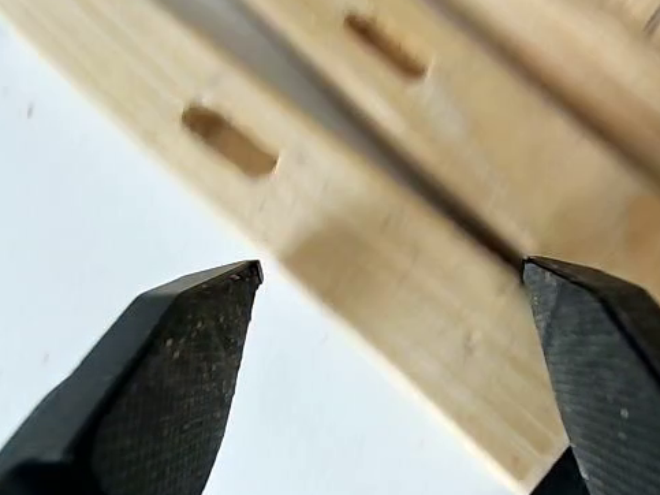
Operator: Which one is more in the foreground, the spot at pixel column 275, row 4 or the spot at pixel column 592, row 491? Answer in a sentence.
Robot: Measured from the camera, the closer of the spot at pixel column 275, row 4 and the spot at pixel column 592, row 491 is the spot at pixel column 592, row 491.
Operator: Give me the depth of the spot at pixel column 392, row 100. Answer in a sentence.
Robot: The z-distance from the camera to the spot at pixel column 392, row 100 is 107 millimetres.
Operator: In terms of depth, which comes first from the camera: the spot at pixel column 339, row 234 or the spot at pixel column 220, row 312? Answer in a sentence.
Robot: Of the spot at pixel column 339, row 234 and the spot at pixel column 220, row 312, the shallower in depth is the spot at pixel column 220, row 312.
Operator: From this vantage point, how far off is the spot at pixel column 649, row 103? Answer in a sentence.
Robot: Looking through the camera, the spot at pixel column 649, row 103 is about 91 millimetres away.
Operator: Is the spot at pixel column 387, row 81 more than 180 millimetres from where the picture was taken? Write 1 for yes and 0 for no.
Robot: 0
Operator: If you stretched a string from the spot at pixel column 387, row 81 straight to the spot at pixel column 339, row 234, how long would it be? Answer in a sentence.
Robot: From the spot at pixel column 387, row 81 to the spot at pixel column 339, row 234 it is 44 millimetres.
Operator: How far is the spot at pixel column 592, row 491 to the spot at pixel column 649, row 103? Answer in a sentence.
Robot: The estimated distance from the spot at pixel column 649, row 103 to the spot at pixel column 592, row 491 is 86 millimetres.
